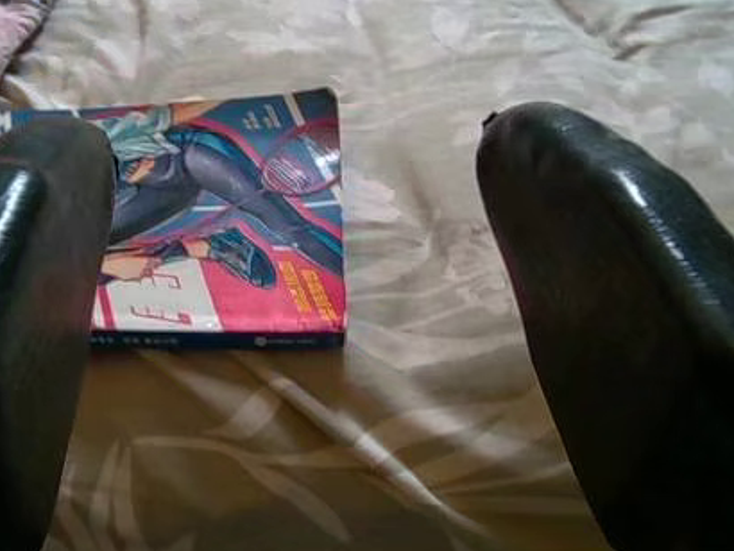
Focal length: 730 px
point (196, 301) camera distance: 11.6 in
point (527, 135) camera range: 3.4 in
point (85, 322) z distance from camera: 3.2 in
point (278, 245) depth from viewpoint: 12.4 in
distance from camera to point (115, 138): 14.0 in
